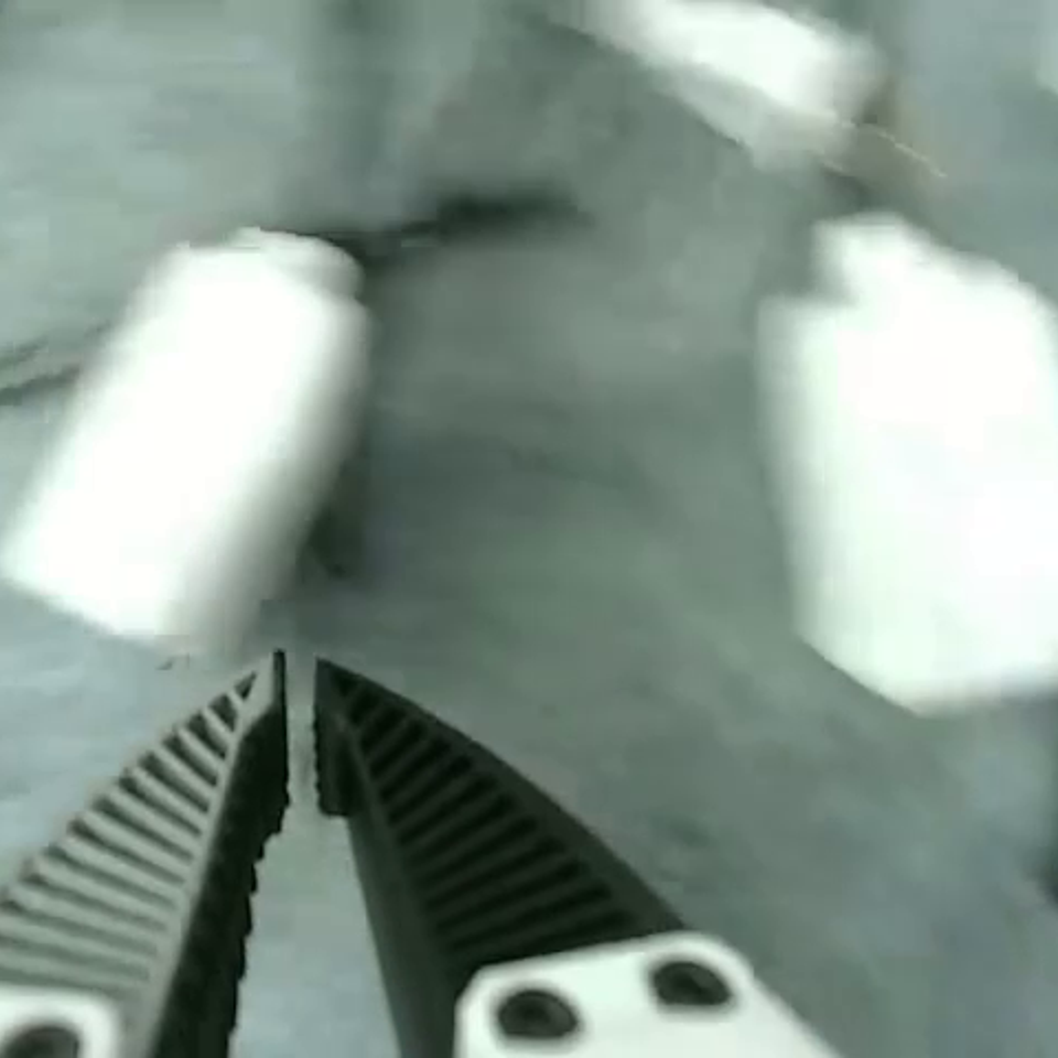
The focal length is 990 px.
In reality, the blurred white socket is 1.6 inches wide.
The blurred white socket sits 4.6 inches from the camera.
